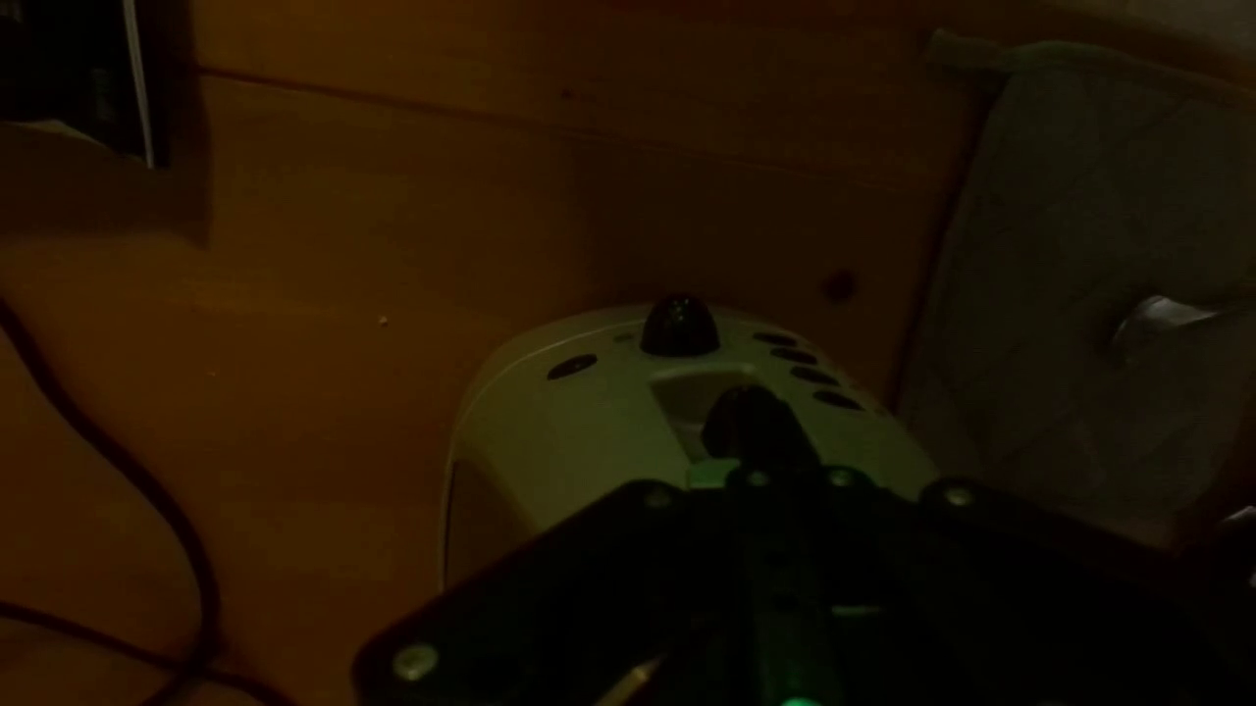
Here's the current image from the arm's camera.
The distance separating the quilted mat @ (x=1089, y=255) and the black round knob @ (x=681, y=329) is roughly twenty-two centimetres.
Between the black round knob @ (x=681, y=329) and the quilted mat @ (x=1089, y=255), the nearer to the camera turns out to be the black round knob.
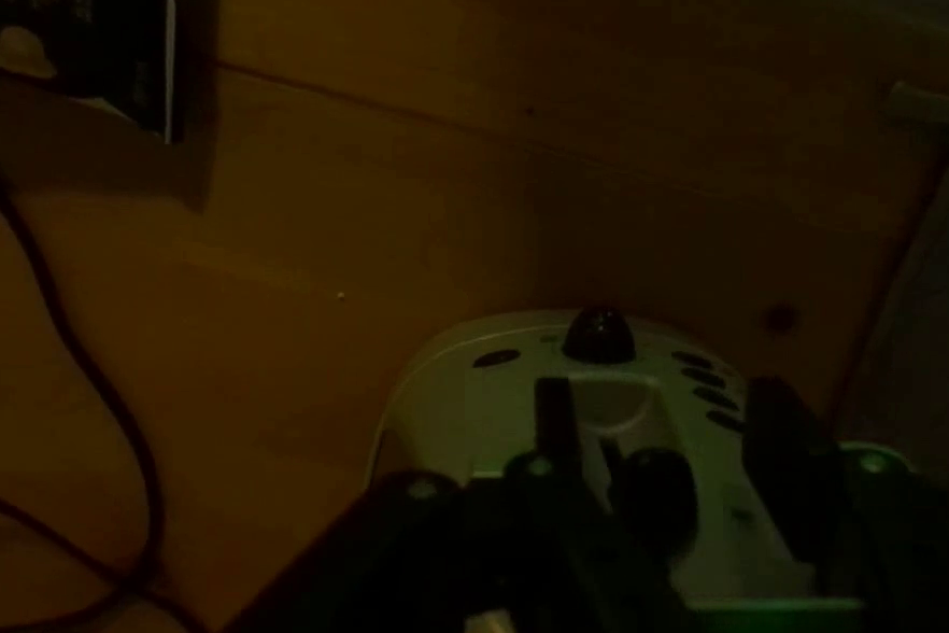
The distance separating the black lever switch @ (x=655, y=502) and the black knob @ (x=598, y=335) is roughly nine centimetres.
Between the black knob @ (x=598, y=335) and the black lever switch @ (x=655, y=502), the nearer to the camera turns out to be the black lever switch.
